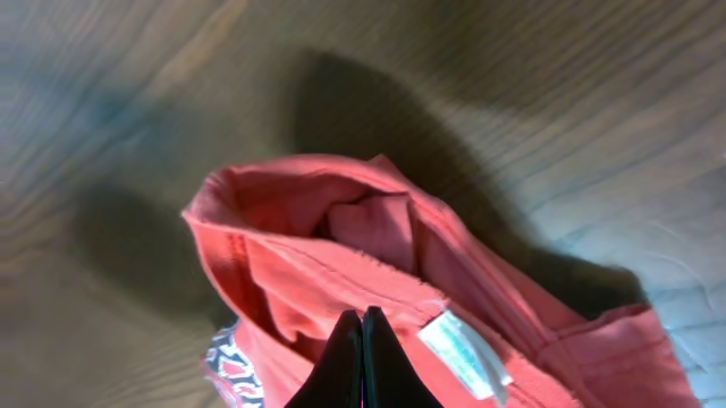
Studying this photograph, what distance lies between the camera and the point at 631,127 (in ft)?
0.477

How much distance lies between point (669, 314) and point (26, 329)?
0.529 meters

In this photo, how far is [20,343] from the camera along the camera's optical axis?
38.7cm

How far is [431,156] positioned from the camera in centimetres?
17.8

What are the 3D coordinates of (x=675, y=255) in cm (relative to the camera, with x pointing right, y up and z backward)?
(13.0, -2.2, -14.9)

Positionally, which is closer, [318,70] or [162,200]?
[318,70]

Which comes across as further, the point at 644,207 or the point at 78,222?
the point at 78,222

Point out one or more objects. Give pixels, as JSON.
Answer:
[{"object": "red T-shirt", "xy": [340, 249]}]

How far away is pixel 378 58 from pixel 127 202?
0.214 m

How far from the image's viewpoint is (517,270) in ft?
0.563

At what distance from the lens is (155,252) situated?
0.887 feet

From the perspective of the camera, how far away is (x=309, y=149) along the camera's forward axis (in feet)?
0.663

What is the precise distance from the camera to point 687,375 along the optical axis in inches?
6.21

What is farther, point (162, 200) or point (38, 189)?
point (38, 189)

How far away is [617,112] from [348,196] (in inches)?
4.46

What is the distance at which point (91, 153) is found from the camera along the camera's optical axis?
271 mm

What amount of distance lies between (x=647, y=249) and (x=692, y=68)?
0.072 m

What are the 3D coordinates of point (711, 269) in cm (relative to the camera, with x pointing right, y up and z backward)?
(14.1, -2.7, -14.6)
